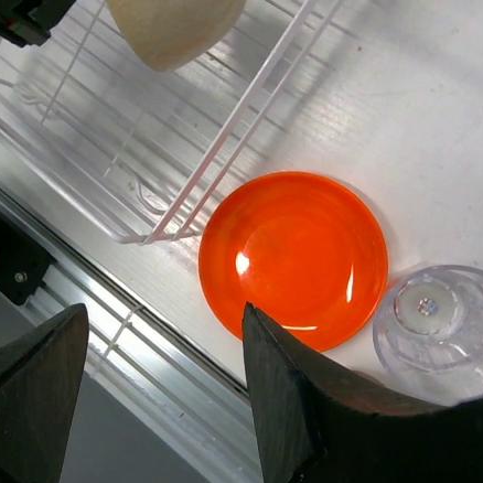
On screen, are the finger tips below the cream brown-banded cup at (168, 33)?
yes

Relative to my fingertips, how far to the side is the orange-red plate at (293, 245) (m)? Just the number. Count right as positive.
0.100

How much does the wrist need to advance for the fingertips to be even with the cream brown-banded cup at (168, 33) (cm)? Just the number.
16.1

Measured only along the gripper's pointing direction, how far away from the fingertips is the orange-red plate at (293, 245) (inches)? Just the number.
6.4

